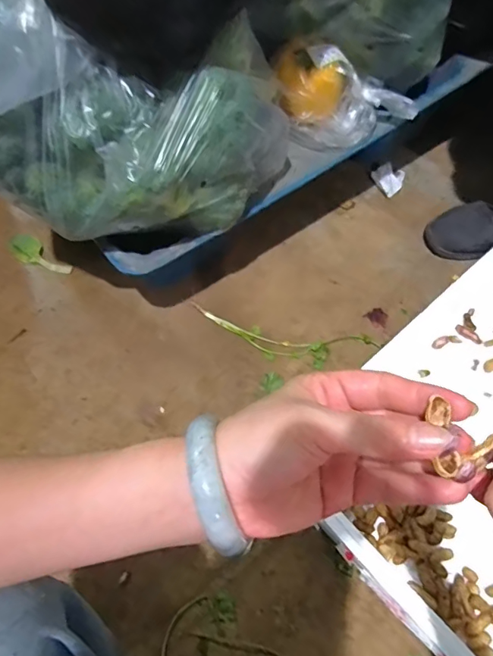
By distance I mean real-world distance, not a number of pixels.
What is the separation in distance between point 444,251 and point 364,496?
0.678m

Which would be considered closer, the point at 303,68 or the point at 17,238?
the point at 303,68

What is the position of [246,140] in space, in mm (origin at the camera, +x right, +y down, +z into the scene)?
(0, -229, 570)

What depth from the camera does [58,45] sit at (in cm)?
50.3

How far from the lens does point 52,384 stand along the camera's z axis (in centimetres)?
70.6

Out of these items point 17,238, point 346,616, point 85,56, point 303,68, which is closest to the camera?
point 85,56

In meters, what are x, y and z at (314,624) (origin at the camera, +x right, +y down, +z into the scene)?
(0.082, 0.360, 0.567)

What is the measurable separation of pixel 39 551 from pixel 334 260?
0.683m

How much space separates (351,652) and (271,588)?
0.374 ft

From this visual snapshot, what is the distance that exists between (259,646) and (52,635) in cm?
39.7

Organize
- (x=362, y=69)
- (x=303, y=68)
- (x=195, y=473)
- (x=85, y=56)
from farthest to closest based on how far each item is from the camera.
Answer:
(x=362, y=69) → (x=303, y=68) → (x=85, y=56) → (x=195, y=473)

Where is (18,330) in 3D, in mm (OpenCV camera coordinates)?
(-362, 4, 743)

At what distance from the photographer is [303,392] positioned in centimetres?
24.7

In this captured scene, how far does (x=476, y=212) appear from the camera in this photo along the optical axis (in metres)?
0.810

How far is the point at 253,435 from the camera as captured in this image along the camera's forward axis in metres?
0.219

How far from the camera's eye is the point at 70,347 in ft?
2.400

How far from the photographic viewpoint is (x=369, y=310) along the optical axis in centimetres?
76.2

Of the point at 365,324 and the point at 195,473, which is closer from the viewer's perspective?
the point at 195,473

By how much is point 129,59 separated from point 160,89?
44mm

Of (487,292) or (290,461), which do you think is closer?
(290,461)

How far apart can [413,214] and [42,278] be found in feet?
2.189

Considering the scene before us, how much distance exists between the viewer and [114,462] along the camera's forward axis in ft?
0.752

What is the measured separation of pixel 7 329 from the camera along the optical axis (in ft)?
2.424
